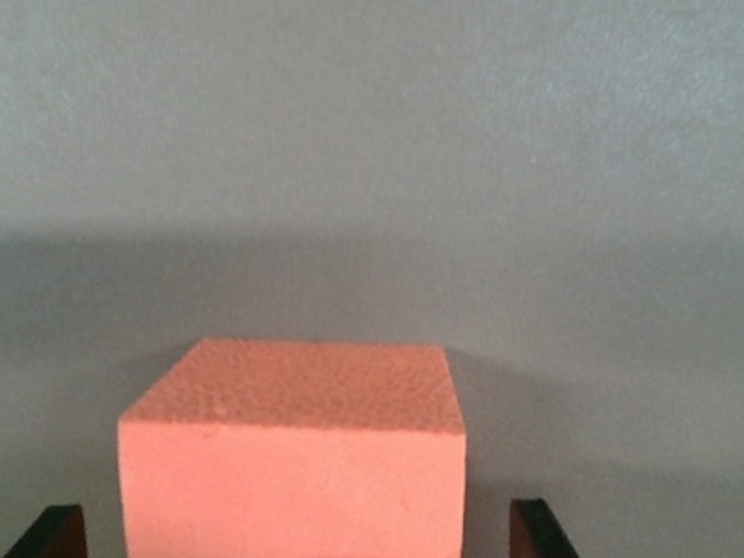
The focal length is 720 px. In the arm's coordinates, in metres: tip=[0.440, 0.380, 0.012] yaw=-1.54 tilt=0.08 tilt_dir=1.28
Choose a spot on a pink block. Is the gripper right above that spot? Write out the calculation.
Pink block: at (292, 469)
Where the gripper would land: (300, 510)
Offset right in the image: about 0.006 m
Offset up in the image: about 0.029 m
Image right, in the arm's axes = (cos(yaw), sin(yaw)) = (cos(-1.54), sin(-1.54)) = (0.031, -1.000)
Image up, in the arm's axes = (-sin(yaw), cos(yaw)) = (1.000, 0.031)
Move = offset right * image right + offset up * image up = 0.006 * (0.031, -1.000) + 0.029 * (1.000, 0.031) = (0.029, -0.005) m
Target = tip + move = (0.440, 0.380) + (0.029, -0.005) = (0.469, 0.375) m
Distance to move = sqrt(0.029^2 + (-0.005)^2) = 0.029 m
Lined up (within 0.02 m)? 0.029 >= 0.02, so no
